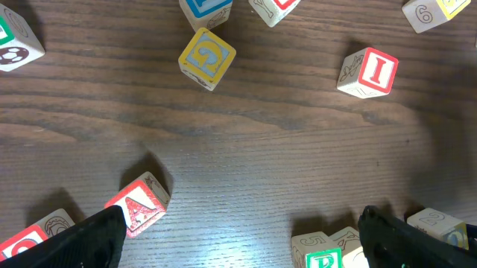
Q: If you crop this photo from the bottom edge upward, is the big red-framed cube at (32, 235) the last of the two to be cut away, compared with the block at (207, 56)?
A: no
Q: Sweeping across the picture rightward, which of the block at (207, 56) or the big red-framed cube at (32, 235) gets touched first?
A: the big red-framed cube
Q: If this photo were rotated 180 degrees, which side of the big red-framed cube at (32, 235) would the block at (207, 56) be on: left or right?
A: left
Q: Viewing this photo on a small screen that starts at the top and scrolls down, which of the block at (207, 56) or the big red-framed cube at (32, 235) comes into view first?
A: the block
